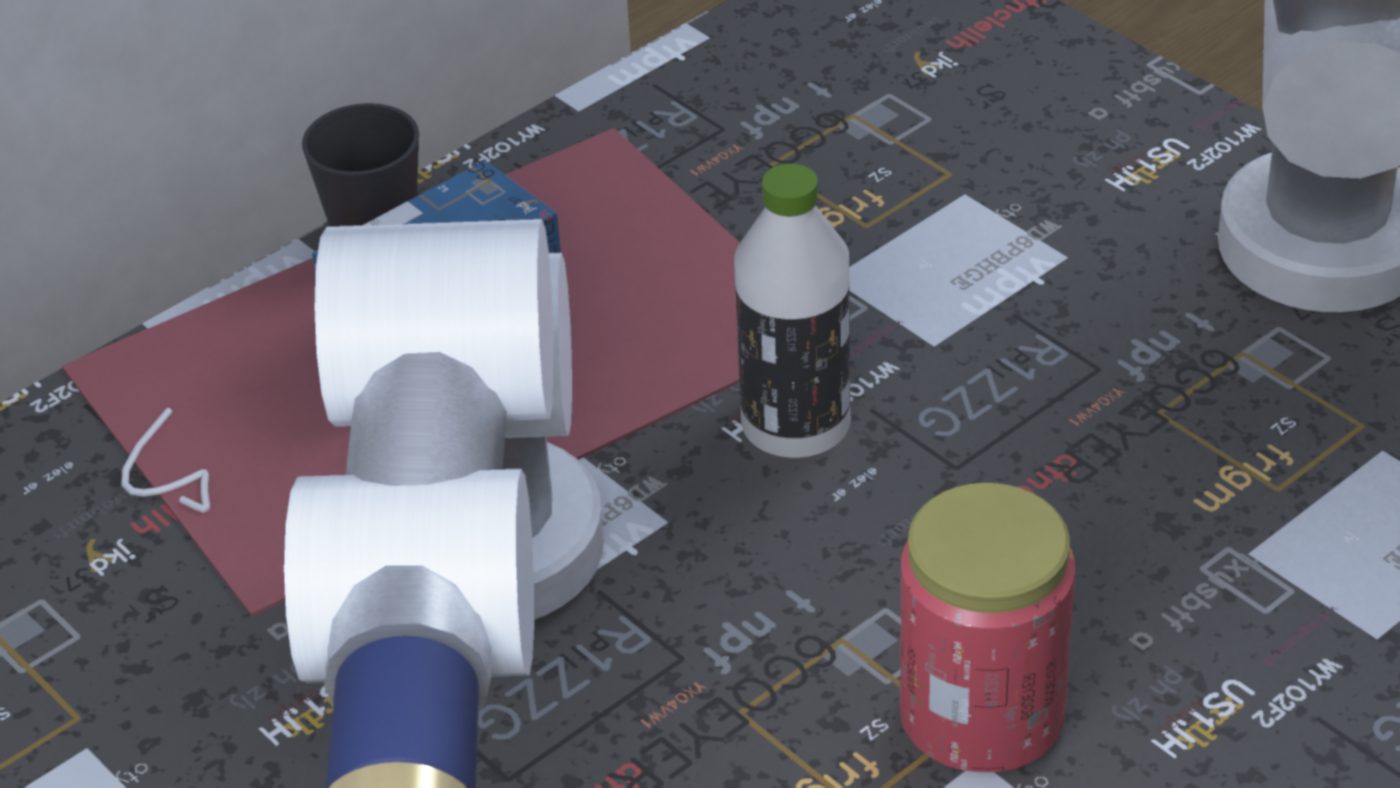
Depth estimate for the bottle @ (793, 321), please.
1.58 m
Compute the depth of the cup @ (362, 161) in camera coordinates.
1.80 m
Compute the norm of the vector from the cup @ (362, 161) to the point at (903, 360).
0.37 m
What's the distance to the jar @ (985, 627) from the camera position?
1.39 m
